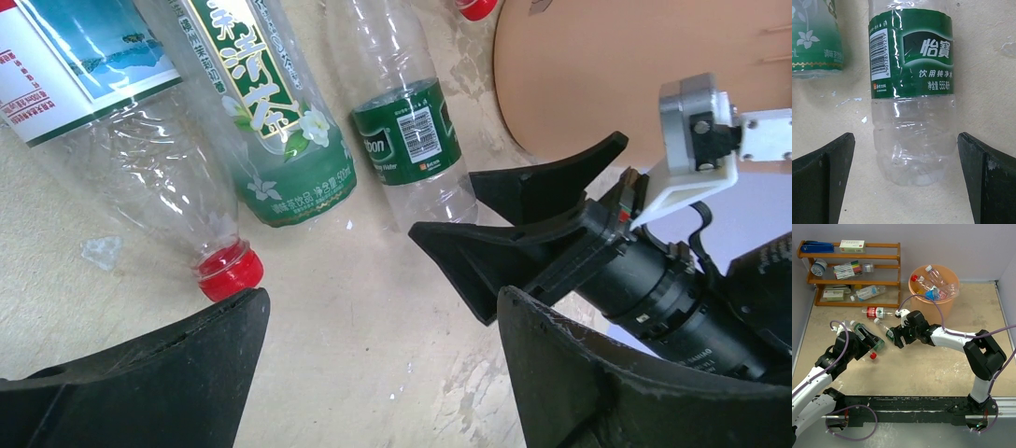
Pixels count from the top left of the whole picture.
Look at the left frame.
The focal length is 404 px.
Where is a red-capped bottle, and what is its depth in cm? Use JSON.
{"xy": [224, 273], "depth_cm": 20.0}
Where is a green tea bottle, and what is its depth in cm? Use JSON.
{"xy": [281, 112], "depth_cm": 19.1}
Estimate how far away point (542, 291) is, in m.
0.222
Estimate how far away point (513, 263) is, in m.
0.234
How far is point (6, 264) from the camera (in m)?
0.176
